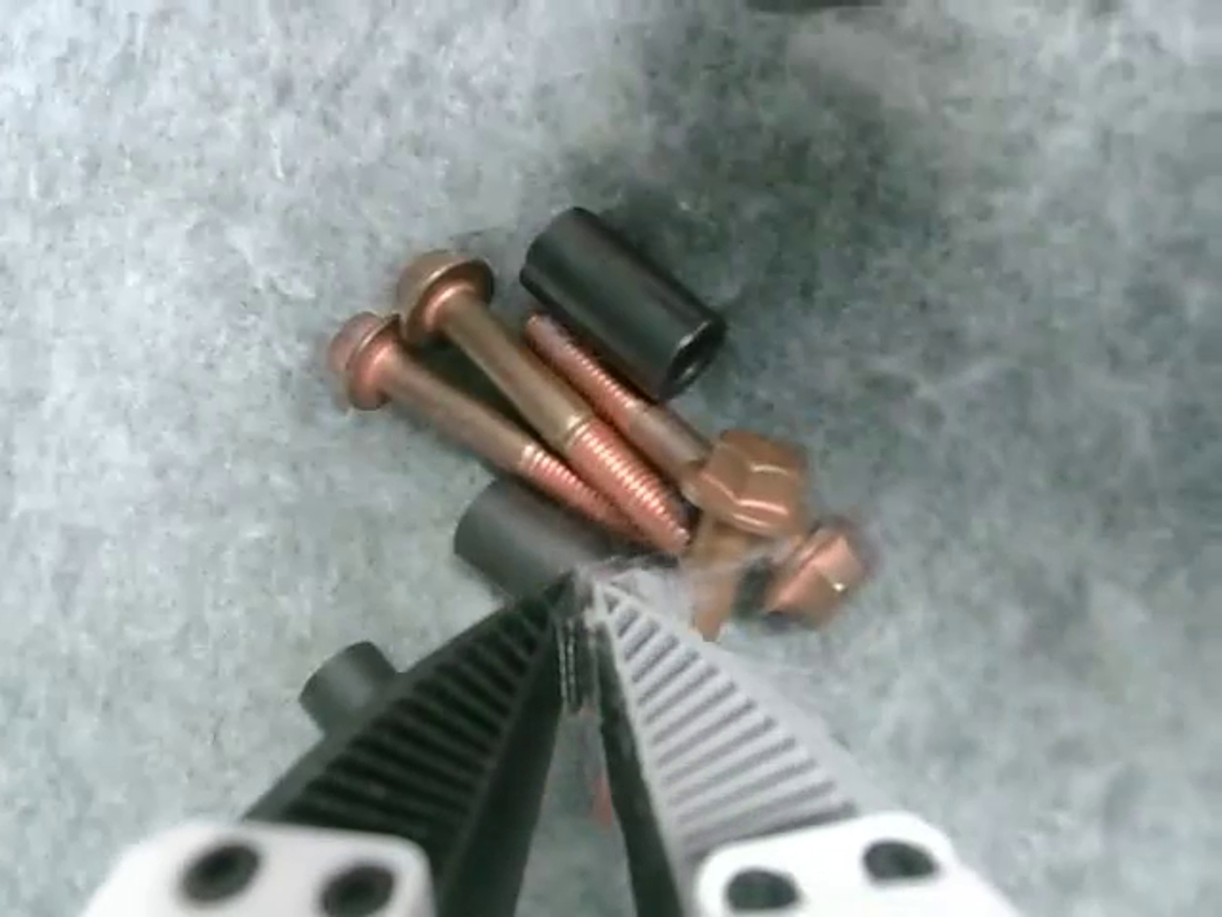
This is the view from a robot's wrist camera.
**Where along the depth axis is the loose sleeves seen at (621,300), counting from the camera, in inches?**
Around 5 inches.

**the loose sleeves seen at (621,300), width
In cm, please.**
Around 2 centimetres.

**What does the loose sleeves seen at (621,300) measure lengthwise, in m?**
Around 0.04 metres.

